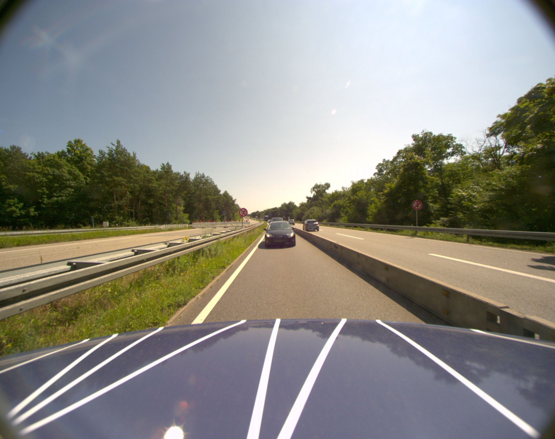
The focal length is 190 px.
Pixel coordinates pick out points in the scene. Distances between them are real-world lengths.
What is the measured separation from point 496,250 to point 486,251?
63 centimetres

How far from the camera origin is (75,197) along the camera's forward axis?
32.5 metres

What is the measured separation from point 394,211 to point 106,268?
94.7 feet

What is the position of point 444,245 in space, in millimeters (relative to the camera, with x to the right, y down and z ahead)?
(9120, 1322, 10717)

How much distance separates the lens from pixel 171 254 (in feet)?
18.8

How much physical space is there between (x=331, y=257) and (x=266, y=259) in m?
2.78

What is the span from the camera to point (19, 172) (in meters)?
28.4

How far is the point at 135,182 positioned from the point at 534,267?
149 ft

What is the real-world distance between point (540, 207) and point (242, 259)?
52.1 feet

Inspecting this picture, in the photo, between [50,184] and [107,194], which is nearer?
[50,184]

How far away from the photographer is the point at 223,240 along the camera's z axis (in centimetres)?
943

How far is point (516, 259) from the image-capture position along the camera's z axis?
7.12m

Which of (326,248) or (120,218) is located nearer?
(326,248)

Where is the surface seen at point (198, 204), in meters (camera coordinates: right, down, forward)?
(-23.32, -5.10, 56.95)

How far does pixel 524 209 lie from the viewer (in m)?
10.7

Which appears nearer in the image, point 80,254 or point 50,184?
point 80,254

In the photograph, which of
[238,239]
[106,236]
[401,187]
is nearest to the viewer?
[238,239]

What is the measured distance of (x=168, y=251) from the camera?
18.8 feet

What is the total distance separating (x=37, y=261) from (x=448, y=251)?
16.8 meters

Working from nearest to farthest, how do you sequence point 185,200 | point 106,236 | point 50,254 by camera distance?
1. point 50,254
2. point 106,236
3. point 185,200

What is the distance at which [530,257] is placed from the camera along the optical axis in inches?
293

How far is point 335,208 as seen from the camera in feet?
153

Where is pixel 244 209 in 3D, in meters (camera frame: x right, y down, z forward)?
(-2.82, -1.00, 16.29)
